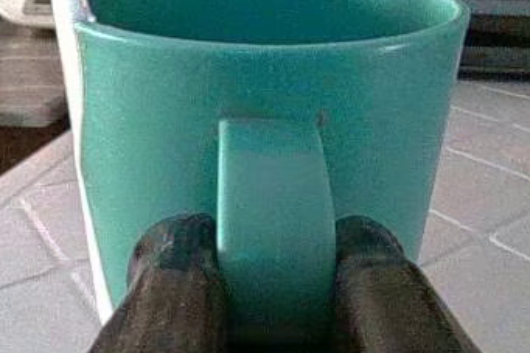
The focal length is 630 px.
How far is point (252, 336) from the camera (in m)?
0.081
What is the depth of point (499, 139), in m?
0.527
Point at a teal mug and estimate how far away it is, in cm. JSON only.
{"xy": [266, 100], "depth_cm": 9.6}
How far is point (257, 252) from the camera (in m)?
0.078
